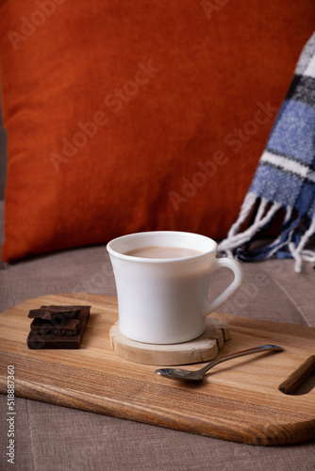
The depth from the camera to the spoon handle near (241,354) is 636 millimeters.
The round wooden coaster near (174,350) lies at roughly 630 millimeters from the camera.
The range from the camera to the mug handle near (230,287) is 675 millimeters.
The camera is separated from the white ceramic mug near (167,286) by 639 millimeters.
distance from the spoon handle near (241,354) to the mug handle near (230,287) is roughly 64 millimeters
